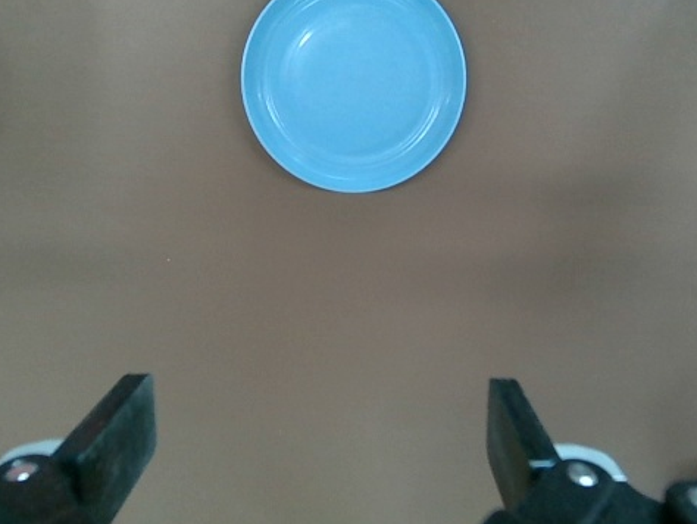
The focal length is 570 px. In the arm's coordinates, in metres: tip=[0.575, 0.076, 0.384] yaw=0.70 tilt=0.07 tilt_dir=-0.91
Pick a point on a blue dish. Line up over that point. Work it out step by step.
Blue dish: pixel (353, 77)
Where the gripper would land: (349, 173)
Gap right in the picture: about 0.005 m
Gap up in the picture: about 0.088 m
Picture right, in the arm's axes = (cos(yaw), sin(yaw)) = (cos(0.70), sin(0.70)) = (0.765, 0.644)
Picture up, in the arm's axes = (-sin(yaw), cos(yaw)) = (-0.644, 0.765)
Move = gap right * picture right + gap up * picture up = 0.005 * (0.765, 0.644) + 0.088 * (-0.644, 0.765) = (-0.053, 0.071) m
Target = tip + move = (0.575, 0.076) + (-0.053, 0.071) = (0.522, 0.147) m
Distance to move = sqrt((-0.053)^2 + 0.071^2) = 0.089 m
Lined up before the move (within 0.02 m)? 0.089 >= 0.02, so no
